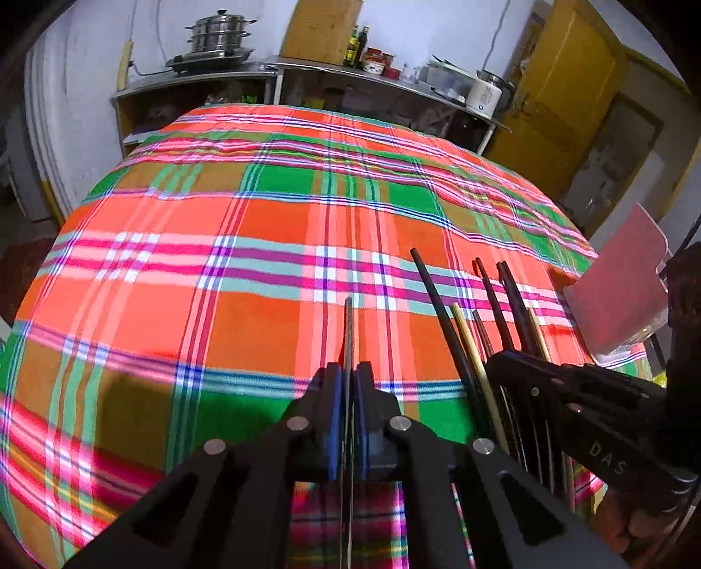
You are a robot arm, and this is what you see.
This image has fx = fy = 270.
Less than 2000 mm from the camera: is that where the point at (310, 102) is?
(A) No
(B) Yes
(B)
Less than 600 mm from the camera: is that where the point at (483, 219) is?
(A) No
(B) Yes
(B)
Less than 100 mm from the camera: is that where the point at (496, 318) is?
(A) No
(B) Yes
(A)
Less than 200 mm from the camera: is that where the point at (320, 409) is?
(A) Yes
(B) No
(A)
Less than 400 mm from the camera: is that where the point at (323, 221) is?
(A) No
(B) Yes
(B)
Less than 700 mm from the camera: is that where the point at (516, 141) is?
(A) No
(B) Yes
(A)
